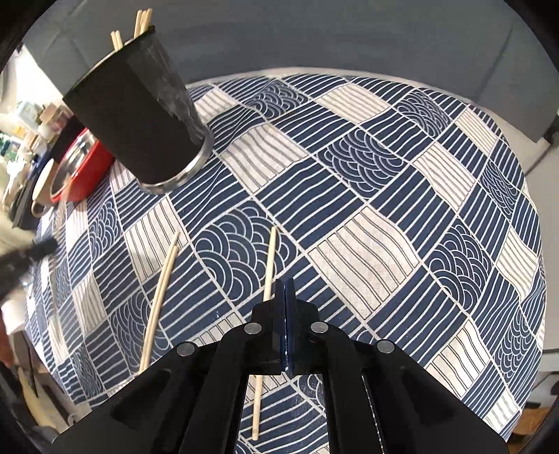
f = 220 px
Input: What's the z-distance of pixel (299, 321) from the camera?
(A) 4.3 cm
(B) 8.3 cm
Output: (B) 8.3 cm
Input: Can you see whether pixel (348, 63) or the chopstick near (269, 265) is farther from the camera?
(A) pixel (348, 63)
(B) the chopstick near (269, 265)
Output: (A) pixel (348, 63)
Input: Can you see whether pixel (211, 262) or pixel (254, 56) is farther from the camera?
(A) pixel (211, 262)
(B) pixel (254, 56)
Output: (B) pixel (254, 56)
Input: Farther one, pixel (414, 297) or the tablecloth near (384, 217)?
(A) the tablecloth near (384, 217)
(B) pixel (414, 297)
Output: (A) the tablecloth near (384, 217)
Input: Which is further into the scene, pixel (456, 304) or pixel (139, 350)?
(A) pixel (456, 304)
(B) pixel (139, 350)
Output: (B) pixel (139, 350)
